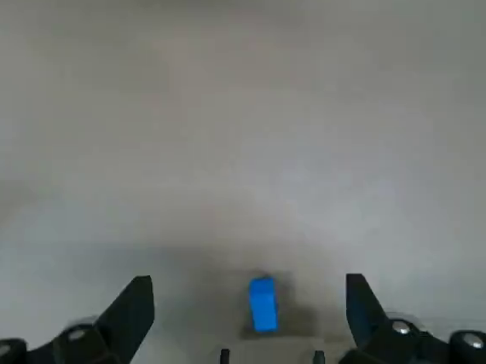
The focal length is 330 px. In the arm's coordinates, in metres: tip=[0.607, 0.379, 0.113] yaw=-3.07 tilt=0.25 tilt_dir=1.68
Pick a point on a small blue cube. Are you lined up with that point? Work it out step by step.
Small blue cube: at (263, 299)
Spot straight below the gripper: (258, 182)
Error right in the picture ≈ 0.003 m
Error up in the picture ≈ -0.089 m
Picture right, in the arm's axes = (cos(yaw), sin(yaw)) = (cos(-3.07), sin(-3.07)) = (-0.997, -0.072)
Picture up, in the arm's axes = (-sin(yaw), cos(yaw)) = (0.072, -0.997)
Move = error right × picture right + error up × picture up = 0.003 × (-0.997, -0.072) + (-0.089) × (0.072, -0.997) = (-0.009, 0.089) m
Goal = tip + move = (0.607, 0.379) + (-0.009, 0.089) = (0.598, 0.468) m
Distance to move = √((-0.009)² + 0.089²) = 0.089 m
Lined up (within 0.02 m)? 0.089 ≥ 0.02, so no
